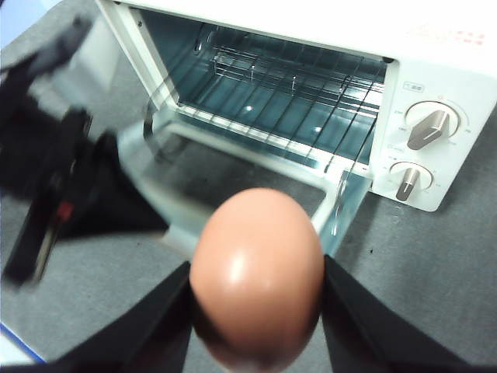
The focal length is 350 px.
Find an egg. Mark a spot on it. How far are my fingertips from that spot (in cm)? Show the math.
Where the fingertips would meet: pixel (257, 269), depth ≈ 12.3 cm
Egg: pixel (258, 268), depth ≈ 9.3 cm
Ahead = object depth − fingertip depth = 9.3 − 12.3 = -3.0 cm
Right of the fingertips ≈ 0.0 cm
Down from the fingertips ≈ -0.8 cm
Distance = √(ahead² + right² + down²) = √((-3.0)² + 0.0² + (-0.8)²) = 3.1 cm
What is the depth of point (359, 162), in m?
0.355
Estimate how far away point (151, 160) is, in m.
0.483
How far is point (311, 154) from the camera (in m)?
0.385
